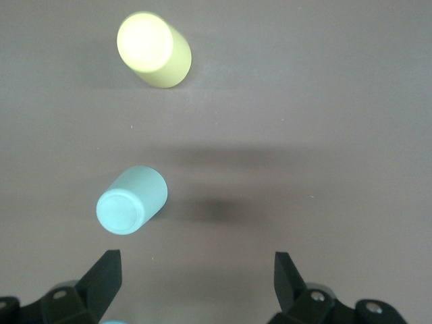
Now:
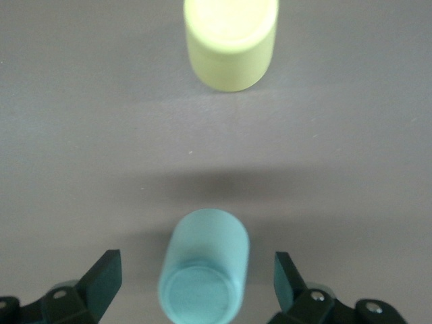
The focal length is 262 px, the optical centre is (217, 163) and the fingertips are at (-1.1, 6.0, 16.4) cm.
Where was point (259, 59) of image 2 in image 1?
[170, 72]
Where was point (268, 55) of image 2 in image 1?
[182, 67]
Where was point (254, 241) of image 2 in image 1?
[171, 190]
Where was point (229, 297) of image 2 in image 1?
[137, 215]
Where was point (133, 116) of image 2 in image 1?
[93, 97]
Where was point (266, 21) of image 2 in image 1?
[167, 50]
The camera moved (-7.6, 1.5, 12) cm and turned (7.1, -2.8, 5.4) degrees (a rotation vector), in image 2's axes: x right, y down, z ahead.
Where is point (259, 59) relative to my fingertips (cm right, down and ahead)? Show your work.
Same point in image 1: (170, 72)
Lens distortion: small
Corrected for the turn = (170, 72) rotated by (-7.1, 2.8, -5.4) degrees = (178, 112)
Shift in x = 178 - 259 = -81 px
Pixels from centre = 178 - 217 = -39 px
Depth = (focal length · move right - pixels from centre · move ahead) / shift = (262 · (-7.6) - (-39) · 12) / (-81) = (-1991.2 - (-468)) / (-81) = -1523.2 / (-81) = 18.8 cm
Right of the camera = (x - centre x) · depth / focal length = (259 - 217) · 18.8 / 262 = 3.0 cm
Down from the camera = (y - centre y) · depth / focal length = (59 - 163) · 18.8 / 262 = -7.5 cm
From the fingertips = (right, down, depth) - fingertips = (3.0, -7.5, 18.8) - (-1.1, 6.0, 16.4) = (4.1, -13.5, 2.4) cm
Between the fingers? no
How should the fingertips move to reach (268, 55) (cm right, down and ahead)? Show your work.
Same point in image 1: (182, 67)
Lens distortion: small
Corrected for the turn = (182, 67) rotated by (-7.1, 2.8, -5.4) degrees = (189, 106)
Shift in x = 189 - 268 = -79 px
Pixels from centre = 189 - 217 = -28 px
Depth = (focal length · move right - pixels from centre · move ahead) / shift = (262 · (-7.6) - (-28) · 12) / (-79) = (-1991.2 - (-336)) / (-79) = -1655.2 / (-79) = 21.0 cm
Right of the camera = (x - centre x) · depth / focal length = (268 - 217) · 21.0 / 262 = 4.1 cm
Down from the camera = (y - centre y) · depth / focal length = (55 - 163) · 21.0 / 262 = -8.7 cm
From the fingertips = (right, down, depth) - fingertips = (4.1, -8.7, 21.0) - (-1.1, 6.0, 16.4) = (5.2, -14.7, 4.6) cm
Between the fingers? no
